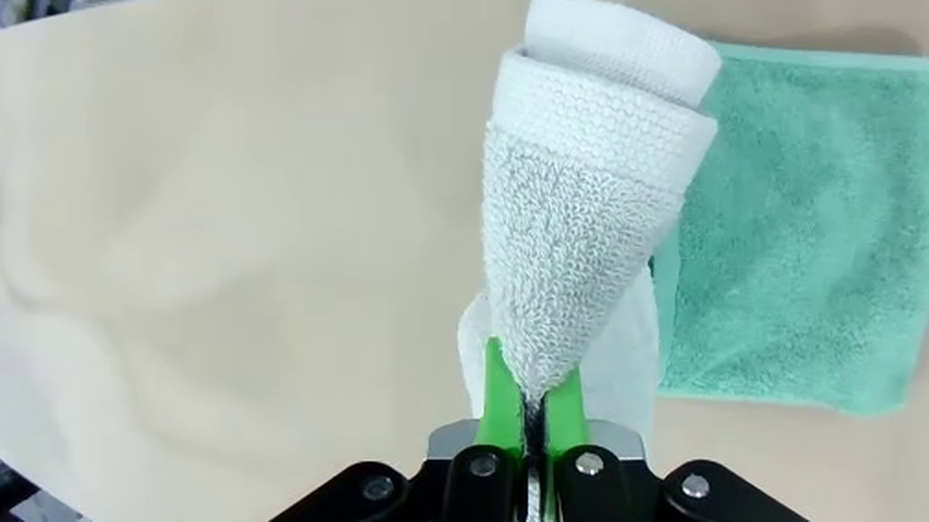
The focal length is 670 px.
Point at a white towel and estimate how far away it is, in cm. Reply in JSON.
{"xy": [596, 136], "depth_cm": 12.1}
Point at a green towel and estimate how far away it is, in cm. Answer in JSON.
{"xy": [793, 278], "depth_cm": 31.7}
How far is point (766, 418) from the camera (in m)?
0.369
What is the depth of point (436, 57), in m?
0.388
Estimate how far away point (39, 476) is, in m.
0.695
